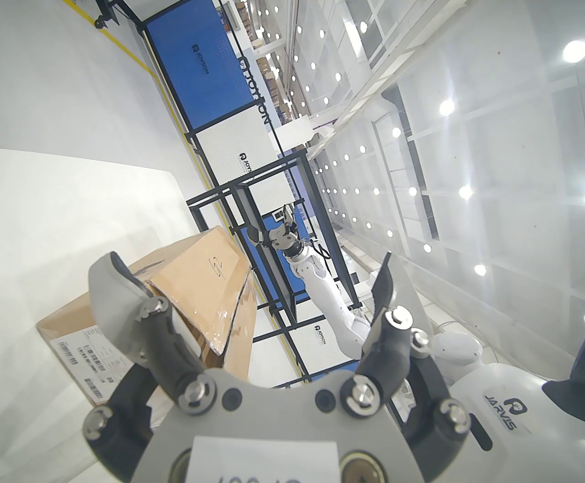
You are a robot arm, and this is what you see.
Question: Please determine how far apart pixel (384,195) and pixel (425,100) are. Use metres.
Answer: roughly 2.352 metres

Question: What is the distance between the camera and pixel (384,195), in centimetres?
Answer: roughly 586.4 centimetres

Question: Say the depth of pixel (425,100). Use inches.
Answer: roughly 157.4 inches

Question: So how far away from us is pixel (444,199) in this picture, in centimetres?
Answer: roughly 447.2 centimetres

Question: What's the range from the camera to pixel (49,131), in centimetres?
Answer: roughly 100.0 centimetres

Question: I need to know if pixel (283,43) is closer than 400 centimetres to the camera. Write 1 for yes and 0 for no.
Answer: 0

